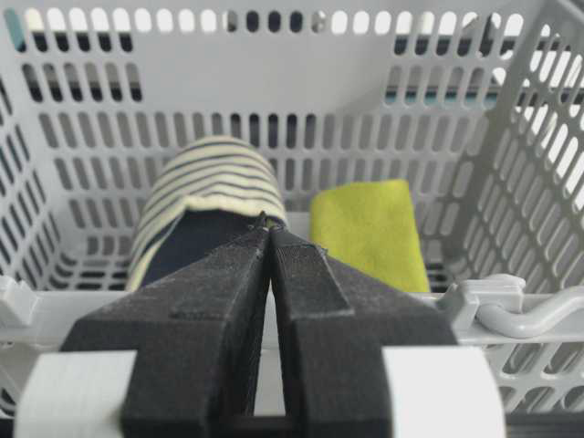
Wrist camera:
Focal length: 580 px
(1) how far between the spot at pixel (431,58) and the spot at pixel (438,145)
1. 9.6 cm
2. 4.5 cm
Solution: 1.
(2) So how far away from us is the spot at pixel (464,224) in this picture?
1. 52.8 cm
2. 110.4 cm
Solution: 1.
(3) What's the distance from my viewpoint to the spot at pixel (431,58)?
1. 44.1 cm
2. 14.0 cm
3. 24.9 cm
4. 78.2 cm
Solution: 1.
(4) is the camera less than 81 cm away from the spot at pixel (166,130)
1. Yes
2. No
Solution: 1.
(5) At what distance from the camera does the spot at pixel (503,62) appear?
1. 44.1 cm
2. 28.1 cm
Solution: 1.
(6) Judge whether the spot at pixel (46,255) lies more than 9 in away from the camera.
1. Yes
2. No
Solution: 1.
